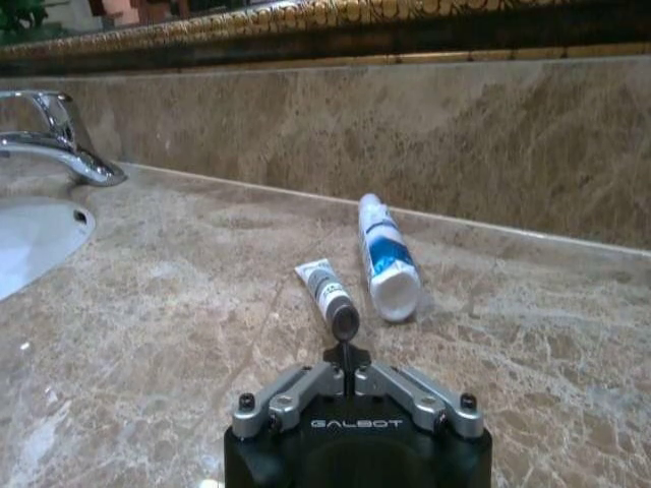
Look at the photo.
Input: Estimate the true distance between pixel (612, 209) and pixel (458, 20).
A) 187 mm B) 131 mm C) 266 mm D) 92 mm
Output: A)
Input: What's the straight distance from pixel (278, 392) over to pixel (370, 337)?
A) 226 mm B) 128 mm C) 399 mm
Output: B)
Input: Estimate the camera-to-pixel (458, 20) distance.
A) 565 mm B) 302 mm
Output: B)
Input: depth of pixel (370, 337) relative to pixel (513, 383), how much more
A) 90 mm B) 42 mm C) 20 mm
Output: B)
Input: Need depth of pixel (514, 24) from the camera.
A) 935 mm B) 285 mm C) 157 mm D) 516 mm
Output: B)
